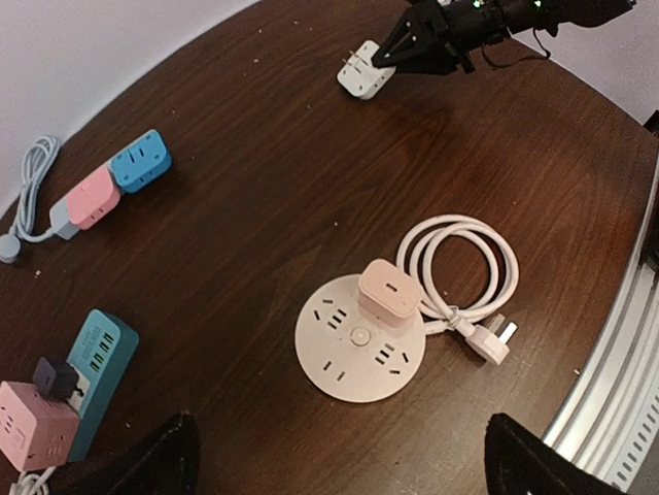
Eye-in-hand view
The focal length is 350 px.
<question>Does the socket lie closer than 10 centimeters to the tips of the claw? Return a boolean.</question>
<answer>False</answer>
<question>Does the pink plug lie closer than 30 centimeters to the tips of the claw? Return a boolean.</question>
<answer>True</answer>
